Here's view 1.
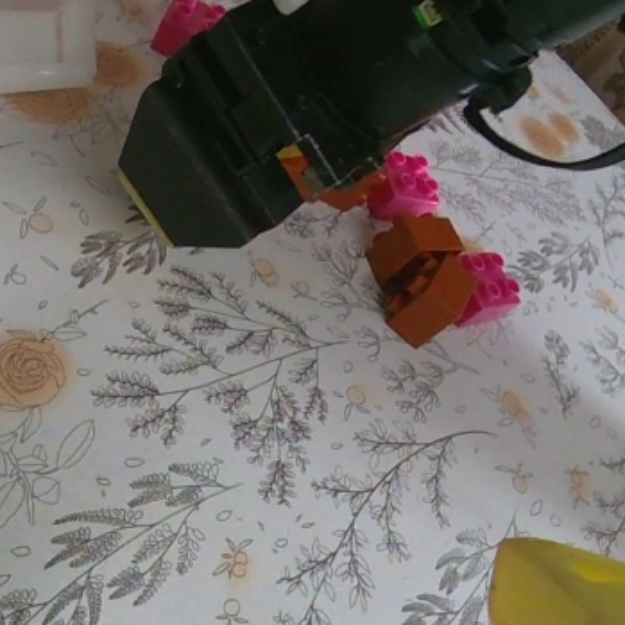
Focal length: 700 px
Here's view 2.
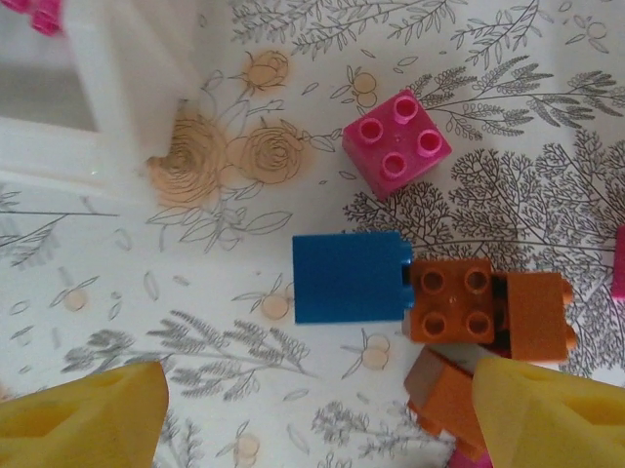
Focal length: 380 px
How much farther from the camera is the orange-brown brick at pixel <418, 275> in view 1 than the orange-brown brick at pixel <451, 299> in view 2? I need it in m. 0.188m
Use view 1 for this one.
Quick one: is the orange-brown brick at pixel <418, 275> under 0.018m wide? no
